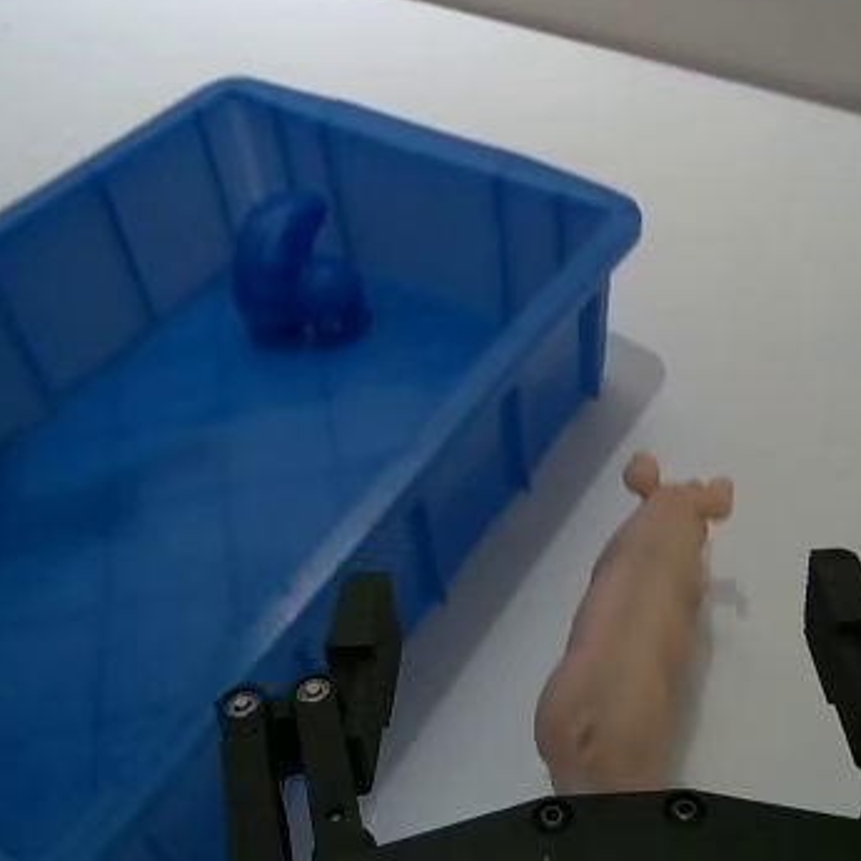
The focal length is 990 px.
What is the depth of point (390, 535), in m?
0.24
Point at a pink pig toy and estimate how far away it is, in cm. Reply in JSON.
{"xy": [607, 705], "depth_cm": 21.5}
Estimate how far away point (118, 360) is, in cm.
35.2
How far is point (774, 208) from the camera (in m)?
0.43
